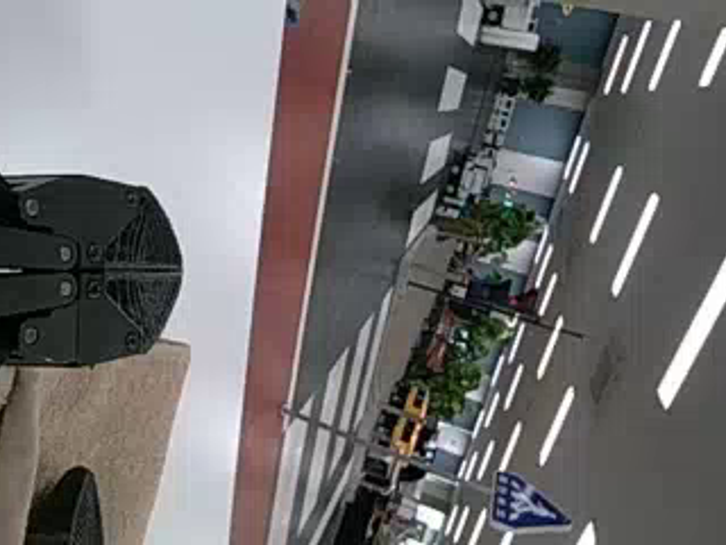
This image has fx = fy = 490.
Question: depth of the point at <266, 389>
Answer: Approximately 3417 mm.

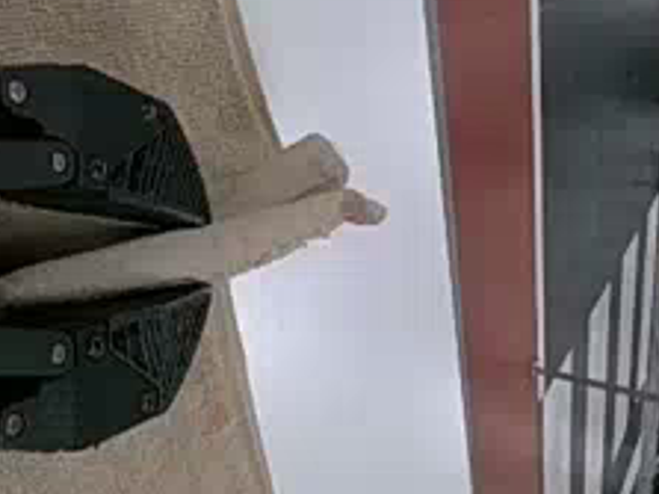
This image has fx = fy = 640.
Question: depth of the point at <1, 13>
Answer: Approximately 231 mm.

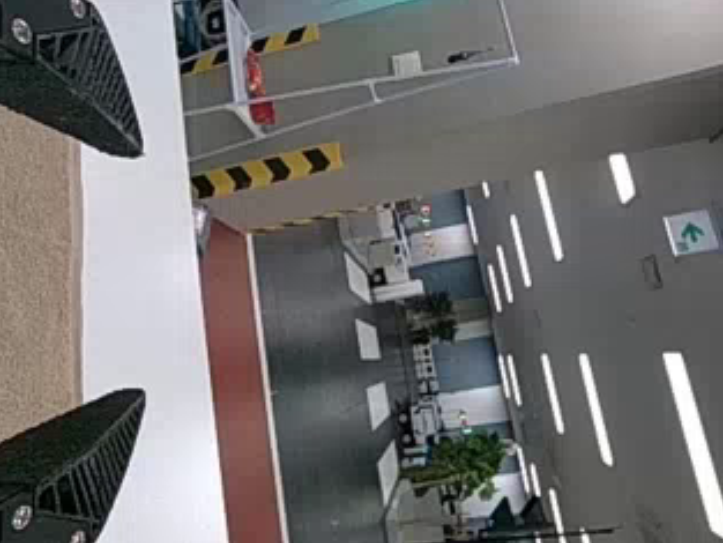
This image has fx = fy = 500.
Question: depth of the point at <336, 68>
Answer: Approximately 2326 mm.

